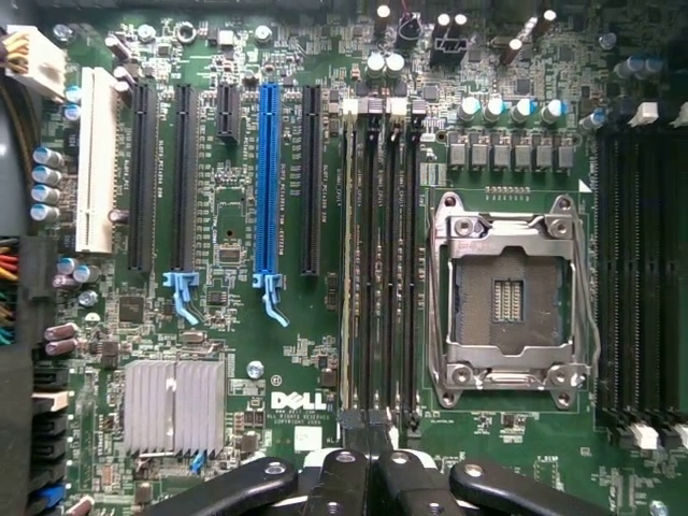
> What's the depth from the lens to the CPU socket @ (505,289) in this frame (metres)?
Estimated at 0.203 m.
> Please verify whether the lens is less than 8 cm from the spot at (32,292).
no
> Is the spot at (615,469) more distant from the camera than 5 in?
yes
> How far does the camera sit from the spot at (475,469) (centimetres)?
The depth is 9.0 cm.
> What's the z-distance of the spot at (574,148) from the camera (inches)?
Estimated at 8.2 in.
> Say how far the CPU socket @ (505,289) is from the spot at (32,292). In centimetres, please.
21.8 cm
